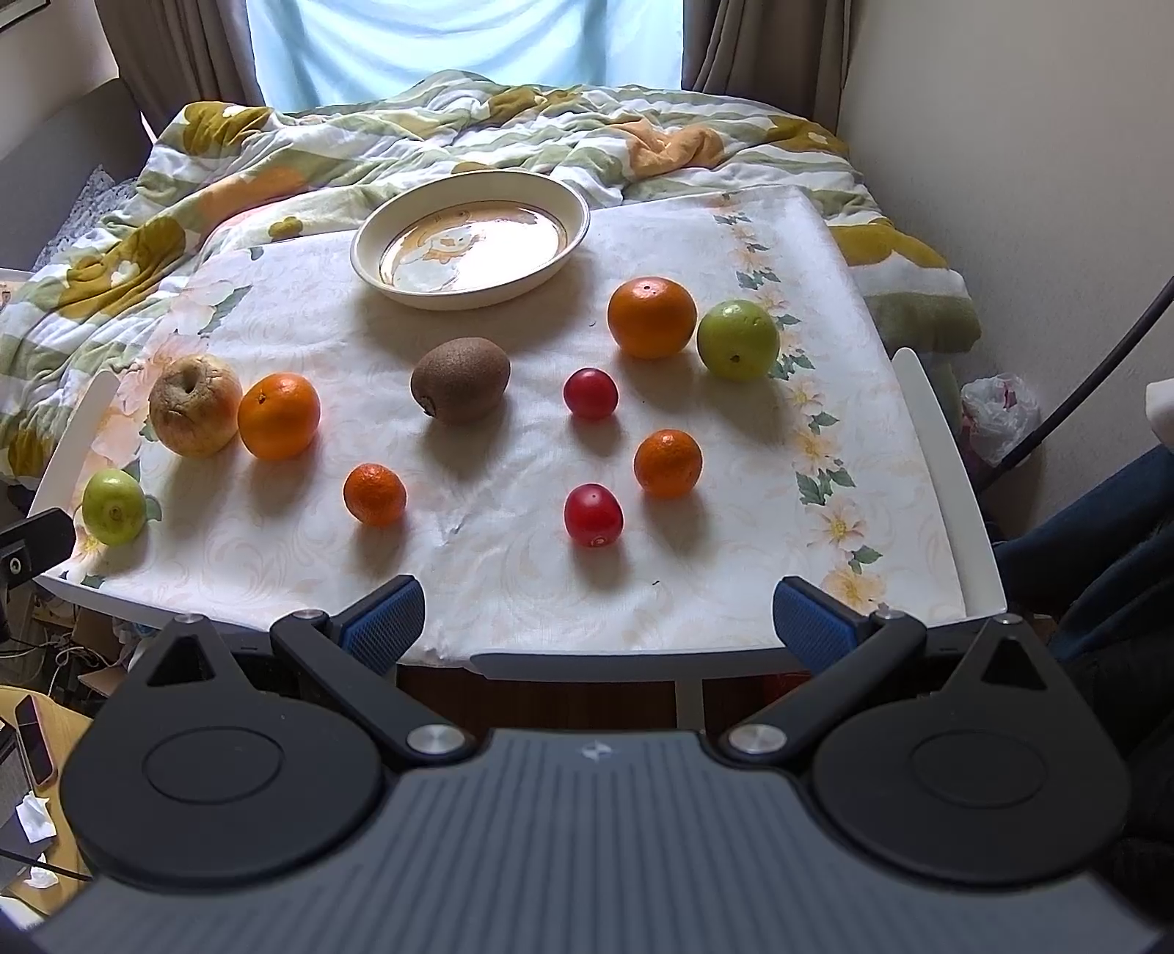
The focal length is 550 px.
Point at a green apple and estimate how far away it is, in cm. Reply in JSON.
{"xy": [735, 332], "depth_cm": 32.1}
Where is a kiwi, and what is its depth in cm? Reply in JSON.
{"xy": [458, 382], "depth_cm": 30.3}
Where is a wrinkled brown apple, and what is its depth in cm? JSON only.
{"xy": [197, 395], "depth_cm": 28.0}
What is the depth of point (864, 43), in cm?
92.9
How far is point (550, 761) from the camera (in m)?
0.05
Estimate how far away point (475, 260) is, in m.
0.42
